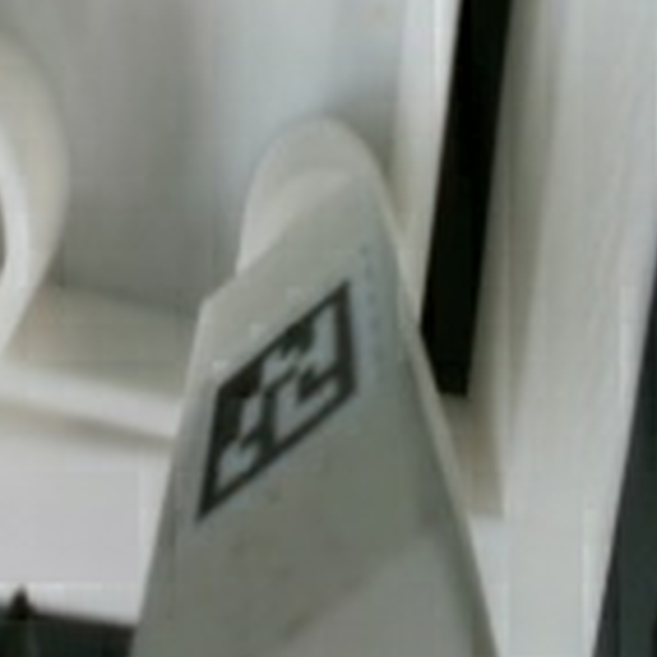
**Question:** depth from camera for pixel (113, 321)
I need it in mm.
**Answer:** Approximately 150 millimeters

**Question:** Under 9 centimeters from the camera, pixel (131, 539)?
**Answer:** No

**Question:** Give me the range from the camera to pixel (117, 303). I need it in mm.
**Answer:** Approximately 154 millimeters

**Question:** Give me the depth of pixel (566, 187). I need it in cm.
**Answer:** Approximately 12.7 centimeters

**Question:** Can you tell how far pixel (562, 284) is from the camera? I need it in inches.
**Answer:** Approximately 5.1 inches

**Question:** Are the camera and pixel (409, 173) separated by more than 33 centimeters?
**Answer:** No

